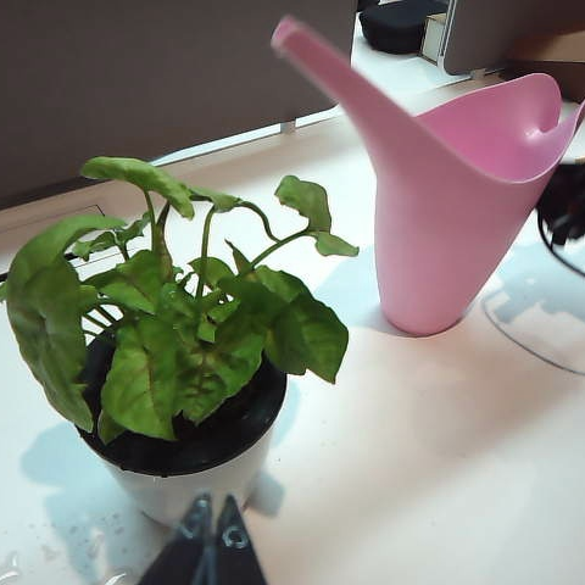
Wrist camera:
(1) Forward gap along the tool axis between gripper tips and the watering can? Answer in a sentence.
Solution: It's 316 mm.
(2) Forward gap along the tool axis between gripper tips and the potted plant? Answer in a sentence.
Solution: It's 136 mm.
(3) how far left or right do the fingers have to go to be in line with the potted plant
Tell me briefly.
Solution: Estimate: 39 mm left.
